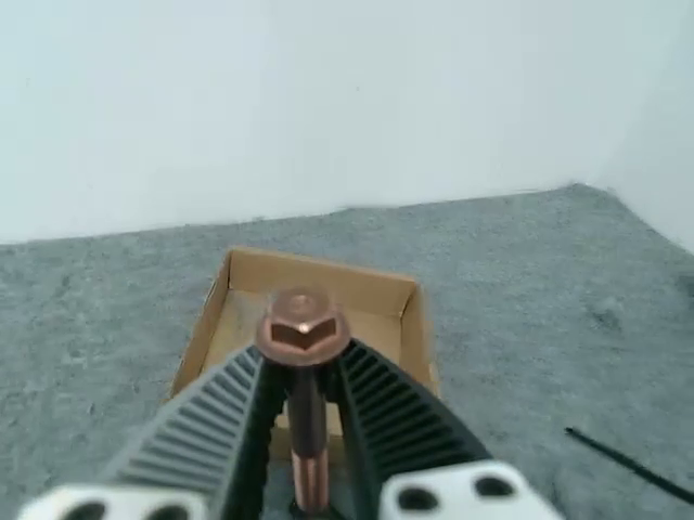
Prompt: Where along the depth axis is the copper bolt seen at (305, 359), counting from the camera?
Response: Around 11.0 centimetres.

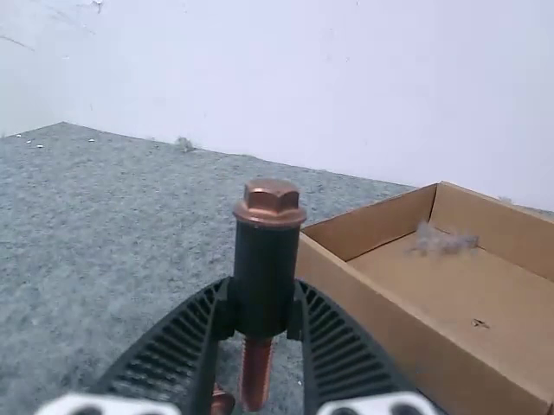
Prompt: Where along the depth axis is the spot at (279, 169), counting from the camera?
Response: Around 51.3 centimetres.

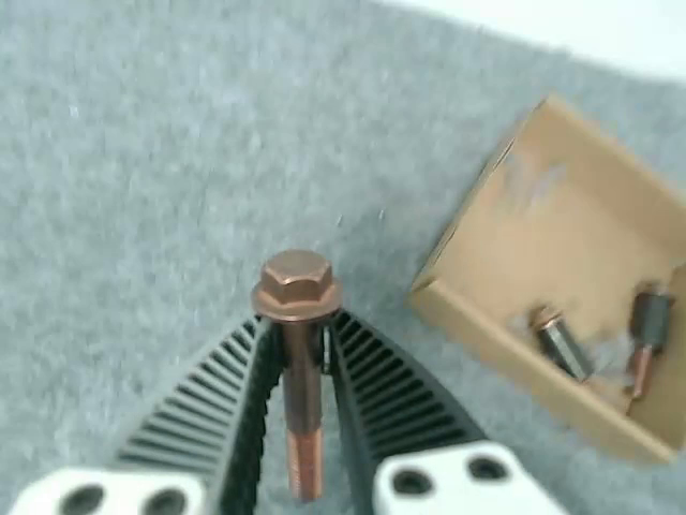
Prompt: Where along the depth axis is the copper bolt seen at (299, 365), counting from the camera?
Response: Around 11.7 centimetres.

